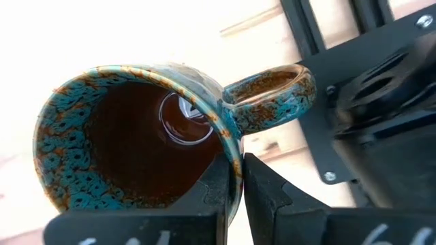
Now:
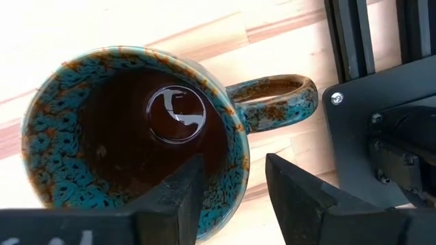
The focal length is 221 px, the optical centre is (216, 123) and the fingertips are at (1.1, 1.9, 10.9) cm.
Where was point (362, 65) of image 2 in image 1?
[313, 45]
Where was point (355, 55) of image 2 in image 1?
[305, 38]
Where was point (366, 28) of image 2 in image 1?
[311, 15]
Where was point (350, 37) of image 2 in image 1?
[298, 25]
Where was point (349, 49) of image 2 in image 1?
[299, 34]
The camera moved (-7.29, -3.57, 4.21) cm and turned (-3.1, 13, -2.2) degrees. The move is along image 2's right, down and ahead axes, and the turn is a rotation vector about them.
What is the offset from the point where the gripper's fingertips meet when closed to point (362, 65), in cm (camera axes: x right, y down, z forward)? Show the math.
In image 1: (313, 45)
Lens distortion: small
Corrected for the turn = (313, 45) rotated by (3.1, -13, 2.2) degrees = (262, 40)
Parallax in x = 262 - 362 = -100 px
Pixels from centre = 262 - 216 = 46 px
Depth = (focal length * move right - pixels from centre * move ahead) / parallax = (221 * (-7.29) - 46 * 4.21) / (-100) = (-1611.09 - 193.66) / (-100) = -1804.75 / (-100) = 18.0 cm
Right of the camera ≈ 12.1 cm
Down from the camera ≈ -4.8 cm
Offset = (right, down, depth) - fingertips = (12.1, -4.8, 18.0) - (1.1, 1.9, 10.9) = (11.0, -6.7, 7.1) cm
Between the fingers? no
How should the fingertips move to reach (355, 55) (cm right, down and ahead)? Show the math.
In image 1: (305, 38)
Lens distortion: small
Corrected for the turn = (305, 38) rotated by (3.1, -13, 2.2) degrees = (255, 32)
Parallax in x = 255 - 355 = -100 px
Pixels from centre = 255 - 216 = 39 px
Depth = (focal length * move right - pixels from centre * move ahead) / parallax = (221 * (-7.29) - 39 * 4.21) / (-100) = (-1611.09 - 164.19) / (-100) = -1775.28 / (-100) = 17.8 cm
Right of the camera ≈ 11.4 cm
Down from the camera ≈ -5.5 cm
Offset = (right, down, depth) - fingertips = (11.4, -5.5, 17.8) - (1.1, 1.9, 10.9) = (10.3, -7.4, 6.9) cm
Between the fingers? no
